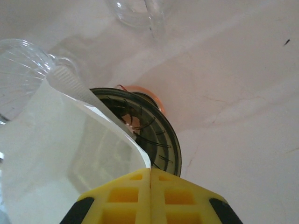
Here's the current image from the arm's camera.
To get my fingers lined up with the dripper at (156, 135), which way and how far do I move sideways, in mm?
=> 4 right
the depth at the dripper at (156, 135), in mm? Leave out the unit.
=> 141
